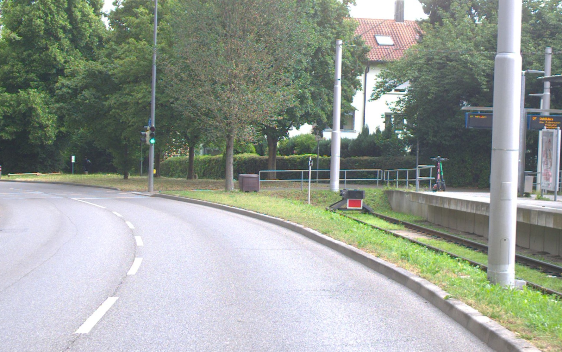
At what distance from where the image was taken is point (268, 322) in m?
11.8

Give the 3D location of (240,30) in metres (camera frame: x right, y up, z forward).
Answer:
(-1.65, 5.89, 49.30)

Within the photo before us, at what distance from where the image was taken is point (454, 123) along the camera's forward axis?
59341 millimetres

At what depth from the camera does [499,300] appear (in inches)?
487

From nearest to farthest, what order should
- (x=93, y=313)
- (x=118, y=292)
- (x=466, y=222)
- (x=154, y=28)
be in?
(x=93, y=313) < (x=118, y=292) < (x=466, y=222) < (x=154, y=28)

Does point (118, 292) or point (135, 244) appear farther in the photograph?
point (135, 244)

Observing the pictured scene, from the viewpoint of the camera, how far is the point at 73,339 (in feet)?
34.6

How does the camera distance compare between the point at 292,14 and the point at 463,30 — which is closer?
the point at 292,14

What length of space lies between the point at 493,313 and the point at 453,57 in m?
49.4

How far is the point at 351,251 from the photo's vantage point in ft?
68.2

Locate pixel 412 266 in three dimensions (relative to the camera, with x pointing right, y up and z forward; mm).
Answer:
(1866, -1278, 17090)

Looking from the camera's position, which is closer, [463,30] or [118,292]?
[118,292]

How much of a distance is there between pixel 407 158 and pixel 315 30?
15.5 meters

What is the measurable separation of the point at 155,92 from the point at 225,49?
50.9 feet

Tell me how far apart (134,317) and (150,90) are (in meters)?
50.5

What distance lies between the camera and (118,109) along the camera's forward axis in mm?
66168

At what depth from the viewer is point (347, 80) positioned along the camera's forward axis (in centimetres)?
5352

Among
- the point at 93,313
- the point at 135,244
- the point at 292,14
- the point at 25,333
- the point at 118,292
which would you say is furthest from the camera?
the point at 292,14

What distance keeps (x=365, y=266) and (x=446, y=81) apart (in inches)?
1771

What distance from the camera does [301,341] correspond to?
414 inches

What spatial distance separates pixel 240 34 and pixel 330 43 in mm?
9975

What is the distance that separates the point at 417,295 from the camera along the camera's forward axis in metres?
14.3

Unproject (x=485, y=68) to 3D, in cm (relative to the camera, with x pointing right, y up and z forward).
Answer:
(951, 496, 5628)
